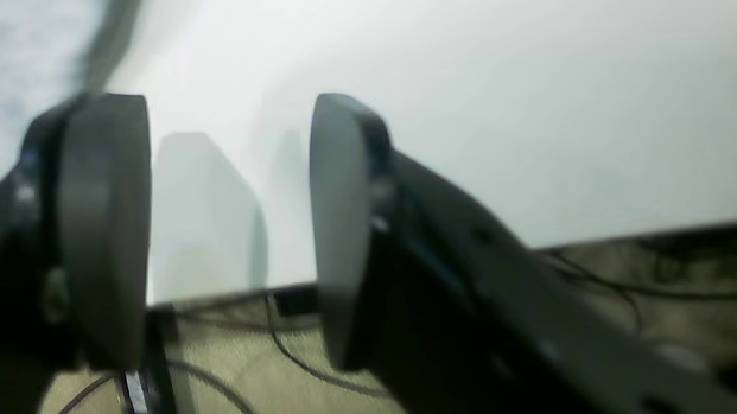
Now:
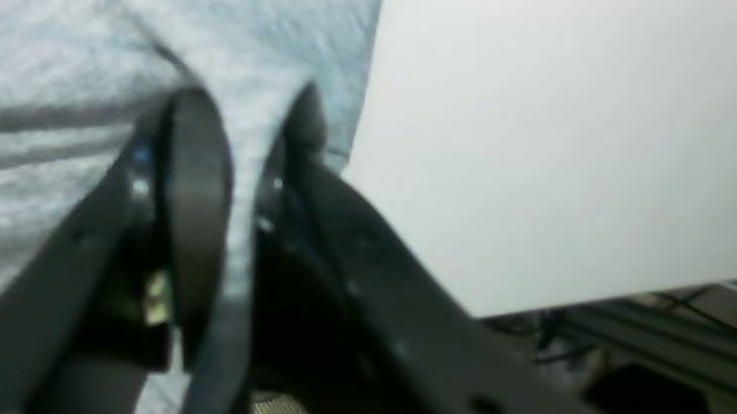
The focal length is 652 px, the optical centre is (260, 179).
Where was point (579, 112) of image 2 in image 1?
out of view
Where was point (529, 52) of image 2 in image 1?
out of view
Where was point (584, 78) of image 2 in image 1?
out of view
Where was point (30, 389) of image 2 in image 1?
on the gripper
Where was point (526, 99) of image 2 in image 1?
out of view
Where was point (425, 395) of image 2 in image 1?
on the gripper
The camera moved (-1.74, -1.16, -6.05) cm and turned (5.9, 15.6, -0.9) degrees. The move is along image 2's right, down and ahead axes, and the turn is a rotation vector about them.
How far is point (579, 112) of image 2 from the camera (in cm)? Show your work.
In image 1: out of view, so can't triangulate
Depth by eye ~ 20.4 cm
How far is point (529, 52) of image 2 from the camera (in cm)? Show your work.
In image 1: out of view, so can't triangulate
Depth by eye ~ 20.2 cm
